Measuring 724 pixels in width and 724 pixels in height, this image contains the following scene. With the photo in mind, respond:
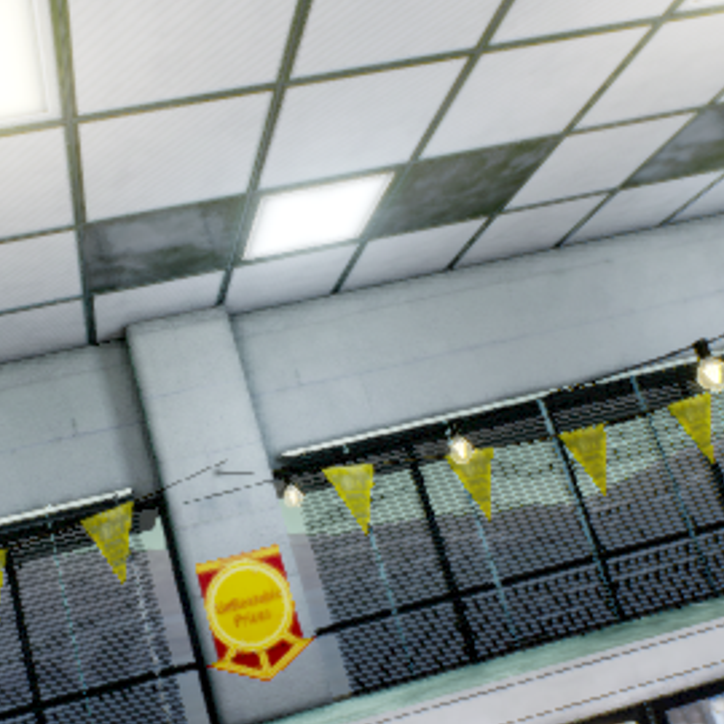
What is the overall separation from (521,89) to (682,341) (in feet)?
10.7

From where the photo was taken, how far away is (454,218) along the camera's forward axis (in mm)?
5747

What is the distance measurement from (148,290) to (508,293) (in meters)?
2.83

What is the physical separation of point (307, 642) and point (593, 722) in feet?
5.45

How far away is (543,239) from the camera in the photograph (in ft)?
22.0

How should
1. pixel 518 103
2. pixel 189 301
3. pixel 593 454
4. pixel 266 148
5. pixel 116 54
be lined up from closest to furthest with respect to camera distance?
1. pixel 116 54
2. pixel 266 148
3. pixel 518 103
4. pixel 189 301
5. pixel 593 454

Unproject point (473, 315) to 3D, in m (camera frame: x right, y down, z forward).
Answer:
(0.75, -0.32, 6.65)

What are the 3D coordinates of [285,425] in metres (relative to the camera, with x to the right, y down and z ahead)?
(-0.57, 0.46, 5.99)

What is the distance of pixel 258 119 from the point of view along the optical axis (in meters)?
3.86

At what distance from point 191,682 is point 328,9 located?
74130mm

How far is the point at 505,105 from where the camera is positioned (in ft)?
14.9

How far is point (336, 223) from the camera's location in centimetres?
521

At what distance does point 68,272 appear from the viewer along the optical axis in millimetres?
4608

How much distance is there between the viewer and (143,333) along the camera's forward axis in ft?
18.6

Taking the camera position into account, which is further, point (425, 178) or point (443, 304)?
point (443, 304)

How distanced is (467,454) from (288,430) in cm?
122

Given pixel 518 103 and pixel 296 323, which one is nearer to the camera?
pixel 518 103

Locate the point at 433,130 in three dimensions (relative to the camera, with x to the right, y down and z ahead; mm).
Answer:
(302, -1132, 4524)

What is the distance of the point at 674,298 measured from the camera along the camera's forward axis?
7142 millimetres

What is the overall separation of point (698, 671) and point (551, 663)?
790mm

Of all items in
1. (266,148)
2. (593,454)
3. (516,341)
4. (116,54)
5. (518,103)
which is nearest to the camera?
(116,54)

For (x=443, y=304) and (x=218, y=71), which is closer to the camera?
(x=218, y=71)

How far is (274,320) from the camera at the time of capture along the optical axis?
6.22 meters
